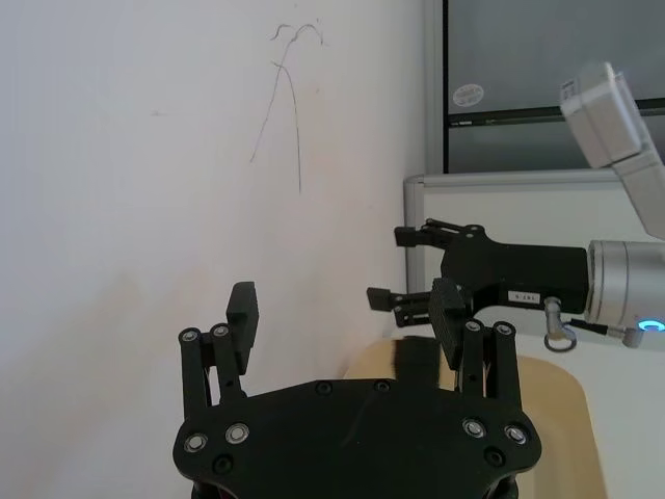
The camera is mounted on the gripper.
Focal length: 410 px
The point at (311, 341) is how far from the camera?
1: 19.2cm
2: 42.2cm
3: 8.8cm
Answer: 2
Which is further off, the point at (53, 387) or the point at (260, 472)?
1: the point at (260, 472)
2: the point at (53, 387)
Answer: 2
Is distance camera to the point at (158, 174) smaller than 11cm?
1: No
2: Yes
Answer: 1
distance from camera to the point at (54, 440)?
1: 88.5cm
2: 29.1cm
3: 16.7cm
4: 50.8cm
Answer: 3
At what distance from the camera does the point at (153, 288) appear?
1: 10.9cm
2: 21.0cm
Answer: 2
